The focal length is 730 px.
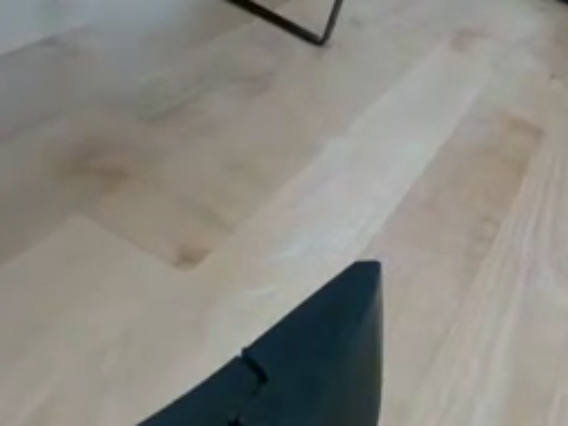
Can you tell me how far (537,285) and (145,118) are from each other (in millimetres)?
199

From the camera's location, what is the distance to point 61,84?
0.361m

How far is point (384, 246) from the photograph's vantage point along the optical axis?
12.81 inches

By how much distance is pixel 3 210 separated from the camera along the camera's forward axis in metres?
0.291

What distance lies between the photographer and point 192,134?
356mm

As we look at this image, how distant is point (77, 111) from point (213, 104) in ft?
0.212

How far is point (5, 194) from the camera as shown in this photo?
29.7 centimetres

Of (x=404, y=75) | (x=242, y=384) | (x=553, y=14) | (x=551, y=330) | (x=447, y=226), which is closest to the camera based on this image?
(x=242, y=384)

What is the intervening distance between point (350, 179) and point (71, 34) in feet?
0.536

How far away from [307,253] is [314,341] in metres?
0.232

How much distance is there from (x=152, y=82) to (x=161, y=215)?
0.326ft

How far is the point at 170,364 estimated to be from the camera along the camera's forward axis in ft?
0.838

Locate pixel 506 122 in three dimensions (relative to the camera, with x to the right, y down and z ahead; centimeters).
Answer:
(14.1, -5.7, 44.7)

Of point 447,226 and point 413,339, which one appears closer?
point 413,339

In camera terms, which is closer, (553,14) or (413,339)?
(413,339)

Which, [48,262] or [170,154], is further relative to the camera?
[170,154]

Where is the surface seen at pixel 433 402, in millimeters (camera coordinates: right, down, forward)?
(55, 69, 265)

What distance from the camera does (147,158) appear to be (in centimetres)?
33.3

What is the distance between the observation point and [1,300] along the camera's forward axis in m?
0.261

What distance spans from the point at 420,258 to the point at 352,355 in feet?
0.829

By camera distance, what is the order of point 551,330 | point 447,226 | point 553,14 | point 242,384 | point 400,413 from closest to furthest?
point 242,384 → point 400,413 → point 551,330 → point 447,226 → point 553,14

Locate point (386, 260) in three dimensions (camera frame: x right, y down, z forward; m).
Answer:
(0.045, 0.021, 0.319)

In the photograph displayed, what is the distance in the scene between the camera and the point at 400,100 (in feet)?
1.414
